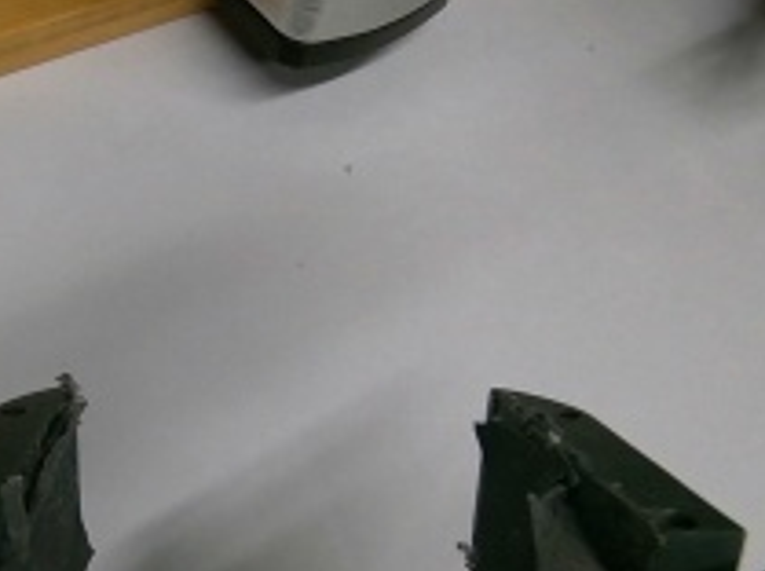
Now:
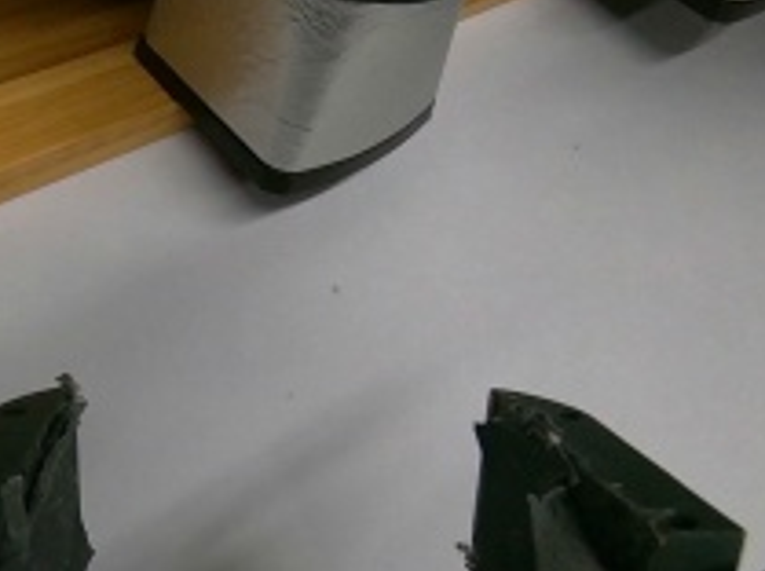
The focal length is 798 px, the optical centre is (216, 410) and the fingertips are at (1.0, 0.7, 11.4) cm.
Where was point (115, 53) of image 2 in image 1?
out of view
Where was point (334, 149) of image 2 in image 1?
[351, 21]
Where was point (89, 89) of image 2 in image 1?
out of view
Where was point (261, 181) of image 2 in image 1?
[277, 56]
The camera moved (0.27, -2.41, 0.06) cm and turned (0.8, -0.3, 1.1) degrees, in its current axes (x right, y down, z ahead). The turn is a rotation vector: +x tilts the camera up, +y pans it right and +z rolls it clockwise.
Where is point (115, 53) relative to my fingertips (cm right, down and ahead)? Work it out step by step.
Same point in image 1: out of view, so can't triangulate
Depth by eye ≈ 17.3 cm
Right of the camera = (x - centre x) · depth / focal length = (115 - 216) · 17.3 / 798 = -2.2 cm
Down from the camera = (y - centre y) · depth / focal length = (53 - 410) · 17.3 / 798 = -7.7 cm
From the fingertips = (right, down, depth) - fingertips = (-2.2, -7.7, 17.3) - (1.0, 0.7, 11.4) = (-3.2, -8.4, 5.9) cm
Between the fingers? no
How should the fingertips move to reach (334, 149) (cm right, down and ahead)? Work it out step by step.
Same point in image 1: (351, 21)
Lens distortion: small
With the camera's turn undone = (351, 21) rotated by (-0.8, 0.3, -1.1) degrees = (347, 32)
Disparity in y = 32 - 149 = -117 px
Pixels from centre = 32 - 410 = -378 px
Depth = (focal length · move down - pixels from centre · move ahead) / disparity = (798 · (-2.41) - (-378) · 0.06) / (-117) = (-1923.18 - (-22.68)) / (-117) = -1900.5 / (-117) = 16.2 cm
Right of the camera = (x - centre x) · depth / focal length = (334 - 216) · 16.2 / 798 = 2.4 cm
Down from the camera = (y - centre y) · depth / focal length = (149 - 410) · 16.2 / 798 = -5.3 cm
From the fingertips = (right, down, depth) - fingertips = (2.4, -5.3, 16.2) - (1.0, 0.7, 11.4) = (1.4, -6.0, 4.8) cm
Between the fingers? no
